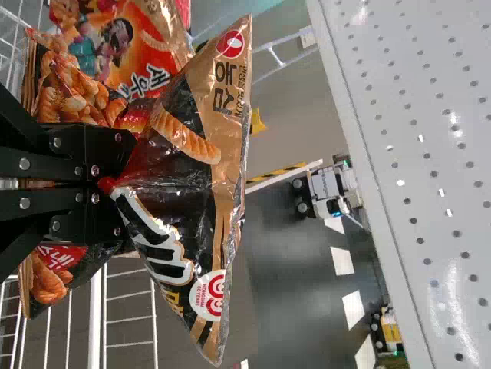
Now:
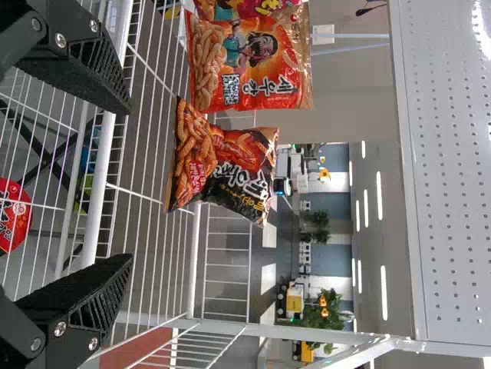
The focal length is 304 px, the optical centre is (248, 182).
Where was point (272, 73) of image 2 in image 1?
[138, 65]
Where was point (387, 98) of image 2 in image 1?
hidden
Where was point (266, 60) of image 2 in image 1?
[126, 52]
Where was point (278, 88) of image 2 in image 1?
[152, 83]
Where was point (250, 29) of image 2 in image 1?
[103, 23]
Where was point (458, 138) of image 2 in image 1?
[429, 58]
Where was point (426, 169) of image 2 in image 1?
[386, 126]
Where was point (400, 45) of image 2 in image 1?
out of view
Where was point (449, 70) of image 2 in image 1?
out of view
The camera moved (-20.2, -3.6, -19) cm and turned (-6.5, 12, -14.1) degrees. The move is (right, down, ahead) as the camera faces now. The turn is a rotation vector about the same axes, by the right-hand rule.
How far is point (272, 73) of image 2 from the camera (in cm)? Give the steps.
Same point in image 1: (138, 65)
Lens distortion: small
With the camera's turn undone = (138, 65) rotated by (6.5, -12, 14.1) degrees = (93, -27)
Disparity in x = 93 - 272 = -179 px
Pixels from centre = 93 - 248 = -155 px
Depth = (focal length * move right - pixels from centre * move ahead) / disparity = (304 * (-20.2) - (-155) * (-19)) / (-179) = (-6140.8 - 2945) / (-179) = -9085.8 / (-179) = 50.8 cm
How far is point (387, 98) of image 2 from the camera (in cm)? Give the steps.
Same point in image 1: hidden, so can't triangulate
Estimated depth: about 160.6 cm
